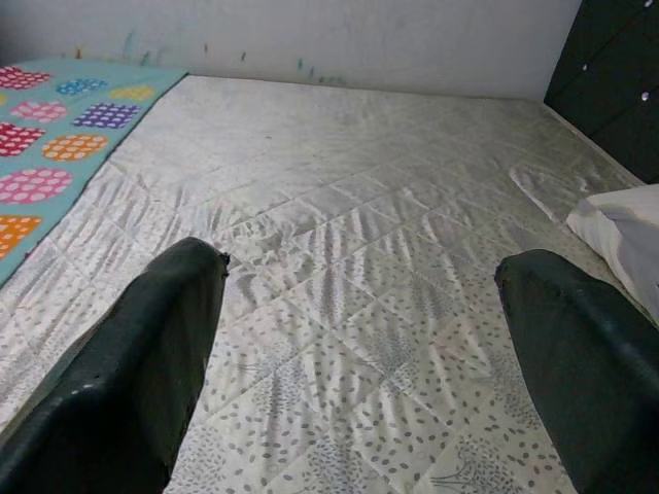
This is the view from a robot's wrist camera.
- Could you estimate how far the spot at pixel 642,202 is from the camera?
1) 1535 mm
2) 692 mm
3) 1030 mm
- 2
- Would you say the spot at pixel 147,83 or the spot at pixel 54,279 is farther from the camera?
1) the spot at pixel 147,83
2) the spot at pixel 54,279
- 1
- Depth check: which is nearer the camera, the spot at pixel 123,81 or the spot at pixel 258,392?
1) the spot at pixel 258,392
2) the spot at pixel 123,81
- 1
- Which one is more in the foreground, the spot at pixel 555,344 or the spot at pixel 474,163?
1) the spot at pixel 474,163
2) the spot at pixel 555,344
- 2
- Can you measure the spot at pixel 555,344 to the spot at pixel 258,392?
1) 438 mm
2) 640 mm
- 1
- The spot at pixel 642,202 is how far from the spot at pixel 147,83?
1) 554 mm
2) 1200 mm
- 2
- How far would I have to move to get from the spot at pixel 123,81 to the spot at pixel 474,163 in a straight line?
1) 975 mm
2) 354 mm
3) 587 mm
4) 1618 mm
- 1
